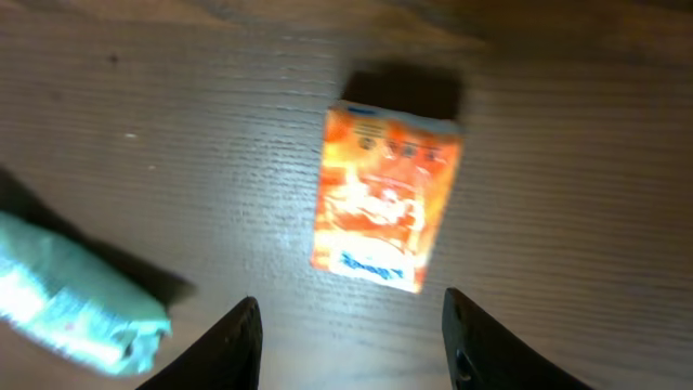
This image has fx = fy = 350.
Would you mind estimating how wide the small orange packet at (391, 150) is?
4.9 centimetres

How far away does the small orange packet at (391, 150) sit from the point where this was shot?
12.8 centimetres

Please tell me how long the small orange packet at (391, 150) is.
7.0 centimetres

